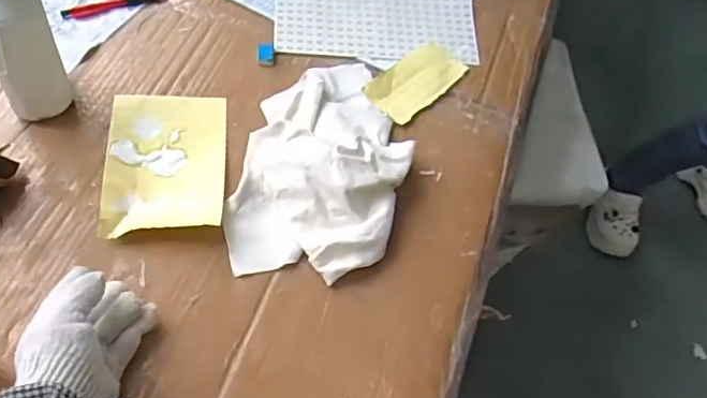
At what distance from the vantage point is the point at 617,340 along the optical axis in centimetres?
164.2

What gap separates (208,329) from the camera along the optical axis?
20.98 inches

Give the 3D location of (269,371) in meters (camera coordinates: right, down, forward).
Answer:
(-0.077, 0.155, 0.528)

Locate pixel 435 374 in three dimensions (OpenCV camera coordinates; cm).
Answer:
(6.9, 15.9, 56.0)

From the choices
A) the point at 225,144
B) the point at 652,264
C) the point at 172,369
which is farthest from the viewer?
the point at 652,264

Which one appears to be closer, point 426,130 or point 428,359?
point 428,359

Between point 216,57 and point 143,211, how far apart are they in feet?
0.733

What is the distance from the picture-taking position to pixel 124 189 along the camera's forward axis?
1.903ft

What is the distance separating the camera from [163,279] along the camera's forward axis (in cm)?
54.6

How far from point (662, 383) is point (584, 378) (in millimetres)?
307

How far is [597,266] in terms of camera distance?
5.280 feet

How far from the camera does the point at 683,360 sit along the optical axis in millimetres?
1770

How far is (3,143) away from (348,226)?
0.371 metres

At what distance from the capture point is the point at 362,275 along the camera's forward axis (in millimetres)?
585

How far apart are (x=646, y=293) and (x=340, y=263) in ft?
4.829

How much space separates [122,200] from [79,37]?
0.783 feet

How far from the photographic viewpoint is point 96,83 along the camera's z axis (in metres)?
0.637

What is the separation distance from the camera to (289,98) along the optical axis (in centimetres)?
66.5

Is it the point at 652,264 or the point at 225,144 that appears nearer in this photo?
the point at 225,144

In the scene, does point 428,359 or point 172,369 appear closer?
point 172,369

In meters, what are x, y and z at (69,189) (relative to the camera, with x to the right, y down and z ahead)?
(-0.290, -0.010, 0.570)

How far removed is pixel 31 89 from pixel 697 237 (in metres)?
1.941

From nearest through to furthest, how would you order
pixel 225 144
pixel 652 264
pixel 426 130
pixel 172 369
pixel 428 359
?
pixel 172 369 → pixel 428 359 → pixel 225 144 → pixel 426 130 → pixel 652 264
